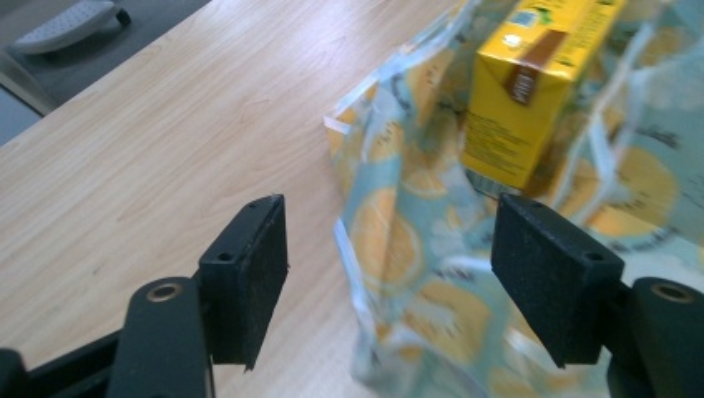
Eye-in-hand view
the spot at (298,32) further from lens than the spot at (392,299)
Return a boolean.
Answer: True
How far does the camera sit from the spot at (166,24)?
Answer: 60.3 inches.
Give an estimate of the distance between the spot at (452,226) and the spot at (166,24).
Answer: 68.6 inches.
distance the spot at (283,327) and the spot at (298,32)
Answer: 11.3 inches.
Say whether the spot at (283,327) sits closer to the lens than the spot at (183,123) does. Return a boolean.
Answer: True
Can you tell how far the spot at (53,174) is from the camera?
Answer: 12.7 inches.
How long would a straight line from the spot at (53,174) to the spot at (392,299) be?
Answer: 12.8 inches.
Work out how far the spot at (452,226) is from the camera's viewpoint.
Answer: 8.8 inches.
